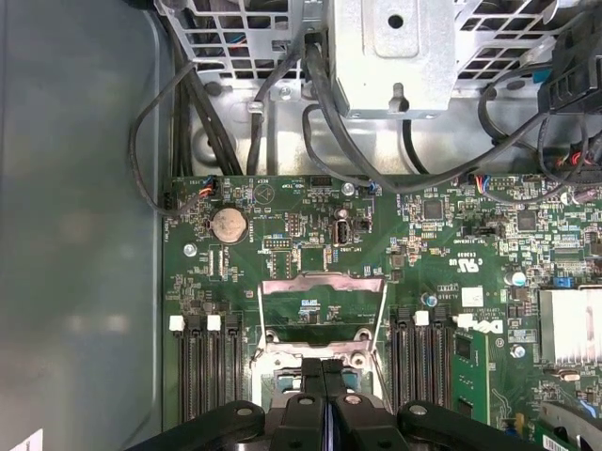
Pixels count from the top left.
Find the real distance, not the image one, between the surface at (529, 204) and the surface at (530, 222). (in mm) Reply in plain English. The surface at (530, 222) lies at a distance from the surface at (529, 204) of about 11 mm.
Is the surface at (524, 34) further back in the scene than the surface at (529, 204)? no
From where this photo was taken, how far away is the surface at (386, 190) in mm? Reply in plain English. The distance between the lens and the surface at (386, 190) is 208 mm.
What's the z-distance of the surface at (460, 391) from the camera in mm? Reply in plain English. The camera sees the surface at (460, 391) at a depth of 205 mm.
